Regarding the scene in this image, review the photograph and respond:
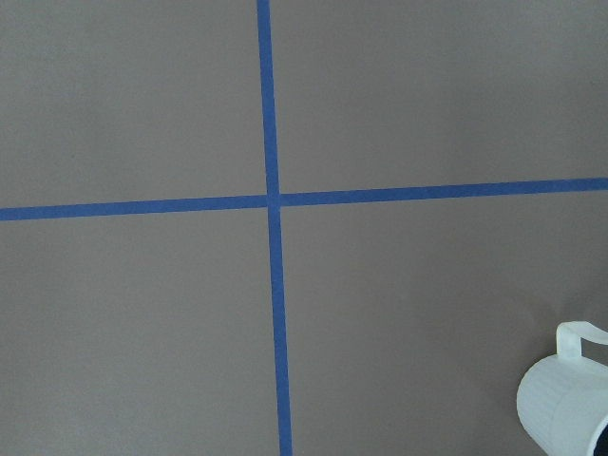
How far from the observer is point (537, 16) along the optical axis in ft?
1.137

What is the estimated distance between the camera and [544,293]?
1.143 feet

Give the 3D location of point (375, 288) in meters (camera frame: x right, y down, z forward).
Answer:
(0.056, 0.046, 0.350)

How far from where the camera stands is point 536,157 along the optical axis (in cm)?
34.8

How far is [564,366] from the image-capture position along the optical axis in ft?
1.061

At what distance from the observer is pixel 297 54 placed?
34.9 centimetres

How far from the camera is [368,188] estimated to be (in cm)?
34.9

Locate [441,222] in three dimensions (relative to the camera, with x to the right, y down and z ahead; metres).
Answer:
(0.108, -0.006, 0.349)

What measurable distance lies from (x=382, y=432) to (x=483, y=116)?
0.263m

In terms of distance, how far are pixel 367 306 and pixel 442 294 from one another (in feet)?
0.197

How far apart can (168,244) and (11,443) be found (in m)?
0.206

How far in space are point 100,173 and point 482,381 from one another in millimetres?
345

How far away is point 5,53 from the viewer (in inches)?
13.80

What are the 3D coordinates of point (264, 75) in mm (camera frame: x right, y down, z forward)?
(-31, -122, 348)

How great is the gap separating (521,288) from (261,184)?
0.221 meters

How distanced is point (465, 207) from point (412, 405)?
162 mm

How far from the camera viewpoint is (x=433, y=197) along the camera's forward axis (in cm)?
34.9

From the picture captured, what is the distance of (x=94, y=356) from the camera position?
0.352 meters
